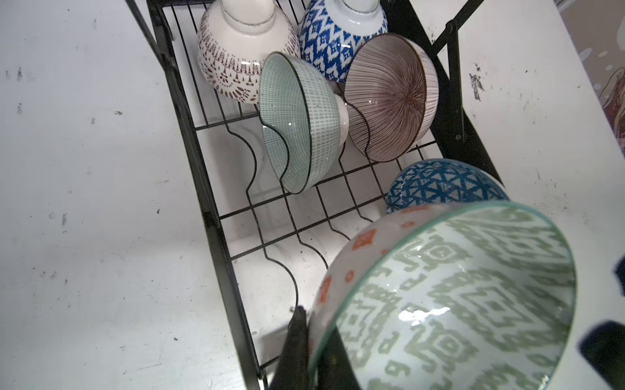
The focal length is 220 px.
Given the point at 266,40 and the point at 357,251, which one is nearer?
the point at 357,251

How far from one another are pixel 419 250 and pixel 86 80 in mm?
352

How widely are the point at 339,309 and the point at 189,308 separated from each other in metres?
0.201

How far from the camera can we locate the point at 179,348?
0.198 metres

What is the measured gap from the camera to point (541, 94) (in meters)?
0.386

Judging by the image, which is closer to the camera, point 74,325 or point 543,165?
point 74,325

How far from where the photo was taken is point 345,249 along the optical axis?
8.8cm

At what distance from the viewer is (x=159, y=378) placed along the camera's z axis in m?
0.190

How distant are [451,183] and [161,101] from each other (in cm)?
30.4

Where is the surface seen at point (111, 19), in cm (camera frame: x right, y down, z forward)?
(-23.5, -18.8, 25.7)

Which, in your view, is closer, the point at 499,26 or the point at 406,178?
the point at 406,178

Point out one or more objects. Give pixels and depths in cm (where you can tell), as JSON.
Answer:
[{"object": "green-patterned bowl", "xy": [450, 304], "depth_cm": 12.5}, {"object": "dish rack", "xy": [217, 236]}]

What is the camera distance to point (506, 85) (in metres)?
0.373

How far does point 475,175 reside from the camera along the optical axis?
0.169 meters

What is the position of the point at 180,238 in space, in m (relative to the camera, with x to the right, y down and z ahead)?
(-0.130, 0.045, 0.218)

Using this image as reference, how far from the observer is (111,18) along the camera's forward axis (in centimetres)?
25.7

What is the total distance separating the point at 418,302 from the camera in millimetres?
128

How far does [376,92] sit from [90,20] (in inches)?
13.37
